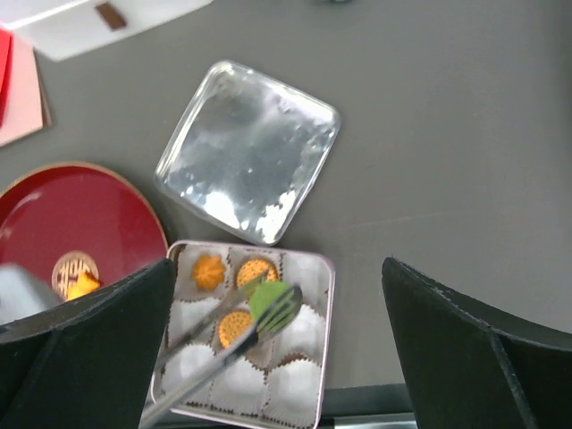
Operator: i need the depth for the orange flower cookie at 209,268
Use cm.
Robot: 42 centimetres
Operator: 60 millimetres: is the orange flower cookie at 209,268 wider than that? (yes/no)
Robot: no
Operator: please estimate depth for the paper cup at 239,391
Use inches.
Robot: 16 inches
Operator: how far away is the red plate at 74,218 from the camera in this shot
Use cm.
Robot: 47 centimetres
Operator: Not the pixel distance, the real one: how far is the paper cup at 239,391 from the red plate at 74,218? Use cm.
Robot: 31 centimetres
